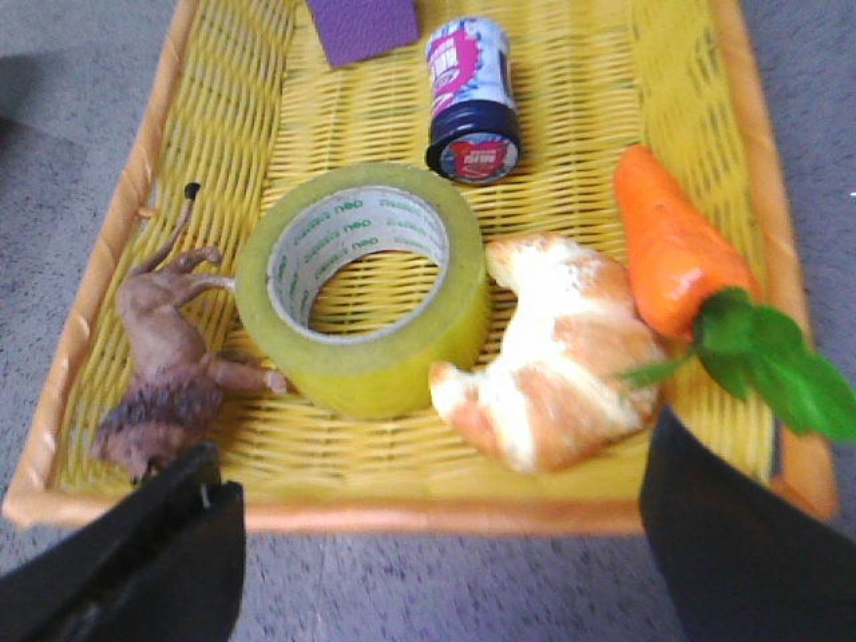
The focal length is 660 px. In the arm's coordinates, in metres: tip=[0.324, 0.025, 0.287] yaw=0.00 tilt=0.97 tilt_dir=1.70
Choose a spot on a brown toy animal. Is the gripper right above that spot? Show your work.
Brown toy animal: at (167, 407)
Where the gripper would land: (527, 635)
Offset right in the picture: about -0.132 m
Offset up in the picture: about 0.080 m
Picture right, in the arm's axes = (cos(yaw), sin(yaw)) = (cos(0.00), sin(0.00)) = (1.000, 0.000)
Picture up, in the arm's axes = (-sin(yaw), cos(yaw)) = (0.000, 1.000)
Move = offset right * picture right + offset up * picture up = -0.132 * (1.000, 0.000) + 0.080 * (0.000, 1.000) = (-0.132, 0.080) m
New position = tip + move = (0.324, 0.025) + (-0.132, 0.080) = (0.192, 0.105) m
Distance to move = sqrt((-0.132)^2 + 0.080^2) = 0.154 m
Lined up (within 0.02 m)? 0.154 >= 0.02, so no
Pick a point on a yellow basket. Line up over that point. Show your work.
Yellow basket: at (250, 114)
Where the gripper would land: (527, 635)
Offset right in the picture: about -0.132 m
Offset up in the picture: about 0.281 m
Picture right, in the arm's axes = (cos(yaw), sin(yaw)) = (cos(0.00), sin(0.00)) = (1.000, 0.000)
Picture up, in the arm's axes = (-sin(yaw), cos(yaw)) = (0.000, 1.000)
Move = offset right * picture right + offset up * picture up = -0.132 * (1.000, 0.000) + 0.281 * (0.000, 1.000) = (-0.132, 0.281) m
New position = tip + move = (0.324, 0.025) + (-0.132, 0.281) = (0.192, 0.306) m
Distance to move = sqrt((-0.132)^2 + 0.281^2) = 0.310 m
Already lined up (within 0.02 m)? 0.310 >= 0.02, so no
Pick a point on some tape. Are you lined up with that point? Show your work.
Tape: at (352, 213)
Where the gripper would land: (527, 635)
Offset right in the picture: about -0.061 m
Offset up in the picture: about 0.179 m
Picture right, in the arm's axes = (cos(yaw), sin(yaw)) = (cos(0.00), sin(0.00)) = (1.000, 0.000)
Picture up, in the arm's axes = (-sin(yaw), cos(yaw)) = (0.000, 1.000)
Move = offset right * picture right + offset up * picture up = -0.061 * (1.000, 0.000) + 0.179 * (0.000, 1.000) = (-0.061, 0.179) m
New position = tip + move = (0.324, 0.025) + (-0.061, 0.179) = (0.263, 0.204) m
Distance to move = sqrt((-0.061)^2 + 0.179^2) = 0.189 m
Lined up (within 0.02 m)? 0.189 >= 0.02, so no
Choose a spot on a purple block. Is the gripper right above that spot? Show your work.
Purple block: at (357, 30)
Where the gripper would land: (527, 635)
Offset right in the picture: about -0.064 m
Offset up in the picture: about 0.324 m
Picture right, in the arm's axes = (cos(yaw), sin(yaw)) = (cos(0.00), sin(0.00)) = (1.000, 0.000)
Picture up, in the arm's axes = (-sin(yaw), cos(yaw)) = (0.000, 1.000)
Move = offset right * picture right + offset up * picture up = -0.064 * (1.000, 0.000) + 0.324 * (0.000, 1.000) = (-0.064, 0.324) m
New position = tip + move = (0.324, 0.025) + (-0.064, 0.324) = (0.260, 0.349) m
Distance to move = sqrt((-0.064)^2 + 0.324^2) = 0.330 m
Lined up (within 0.02 m)? 0.330 >= 0.02, so no
